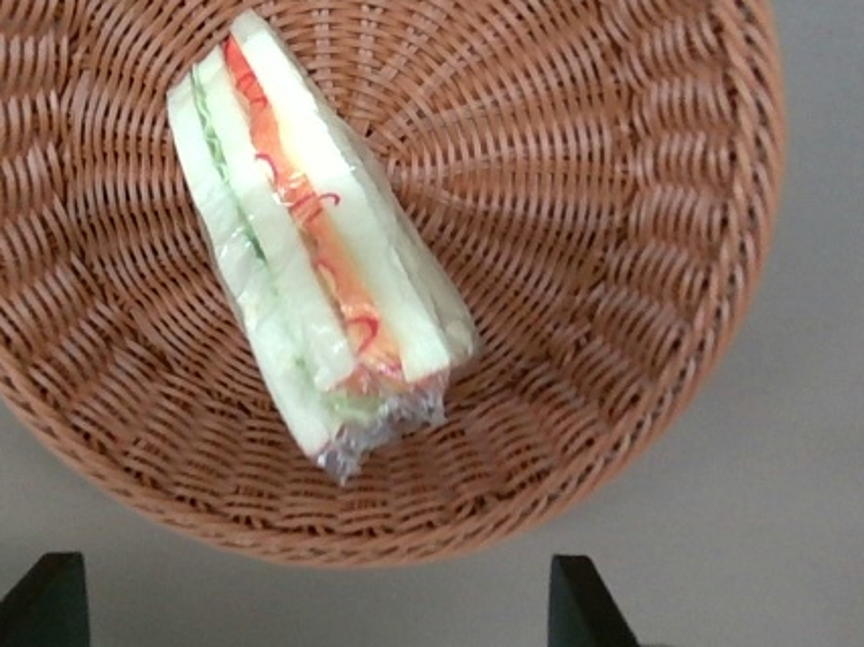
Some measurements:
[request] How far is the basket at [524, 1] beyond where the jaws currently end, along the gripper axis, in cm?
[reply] Approx. 14.0 centimeters.
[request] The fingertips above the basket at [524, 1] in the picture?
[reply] No.
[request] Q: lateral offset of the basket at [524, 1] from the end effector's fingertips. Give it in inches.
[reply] Best guess: 2.5 inches right.
